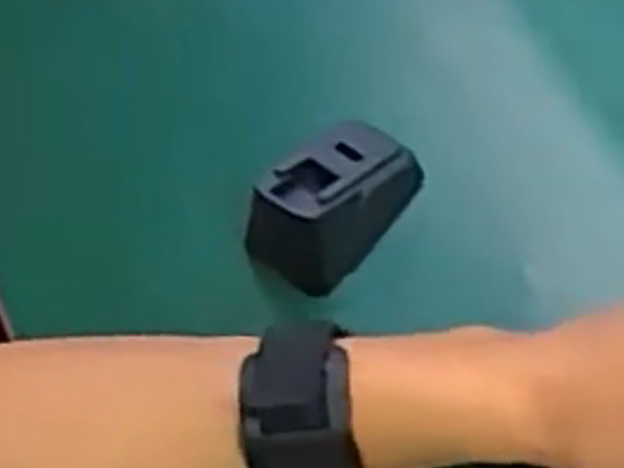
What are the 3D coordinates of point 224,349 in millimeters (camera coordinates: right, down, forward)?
(-29, 38, 450)

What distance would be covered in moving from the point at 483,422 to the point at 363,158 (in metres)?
0.136

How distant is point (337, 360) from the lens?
1.417 ft

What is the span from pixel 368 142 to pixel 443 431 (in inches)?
5.60

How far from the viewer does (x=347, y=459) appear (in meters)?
0.425

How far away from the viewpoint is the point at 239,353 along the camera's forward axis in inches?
17.61

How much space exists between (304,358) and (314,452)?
0.031 metres

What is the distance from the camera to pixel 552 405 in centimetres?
39.8

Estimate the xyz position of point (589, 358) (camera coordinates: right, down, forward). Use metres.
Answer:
(0.084, 0.038, 0.403)

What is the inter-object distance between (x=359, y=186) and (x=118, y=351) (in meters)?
0.110

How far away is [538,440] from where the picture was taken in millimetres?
401

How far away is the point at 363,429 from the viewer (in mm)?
423

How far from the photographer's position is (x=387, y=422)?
42.1cm

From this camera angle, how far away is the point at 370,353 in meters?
0.436

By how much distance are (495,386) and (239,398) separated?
0.082 m

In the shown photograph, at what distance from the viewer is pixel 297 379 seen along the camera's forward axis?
428 mm

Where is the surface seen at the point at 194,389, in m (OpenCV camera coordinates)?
(-0.037, 0.050, 0.434)
